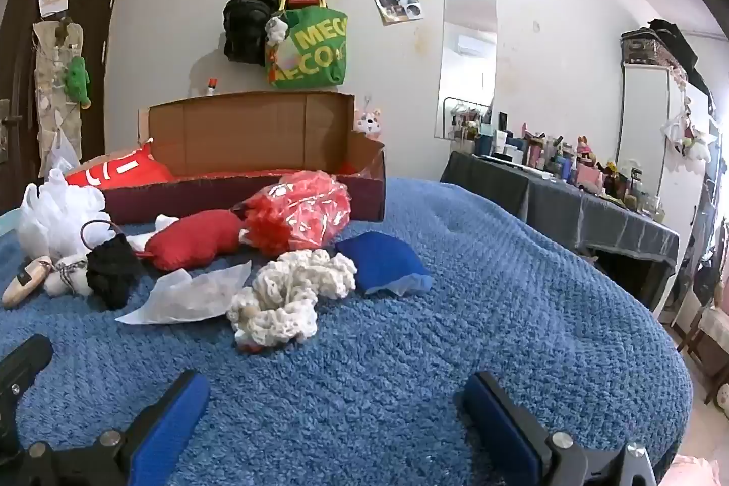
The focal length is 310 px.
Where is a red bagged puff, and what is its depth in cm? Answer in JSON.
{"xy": [300, 211], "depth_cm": 17.8}
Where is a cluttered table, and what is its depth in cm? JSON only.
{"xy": [577, 178], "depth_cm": 106.6}
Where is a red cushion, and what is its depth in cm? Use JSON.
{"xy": [194, 241], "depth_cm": 17.8}
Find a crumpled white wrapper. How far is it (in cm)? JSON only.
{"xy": [189, 299], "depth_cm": 13.7}
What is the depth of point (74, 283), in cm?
14.4
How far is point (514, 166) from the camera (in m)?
1.02
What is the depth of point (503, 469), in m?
0.07
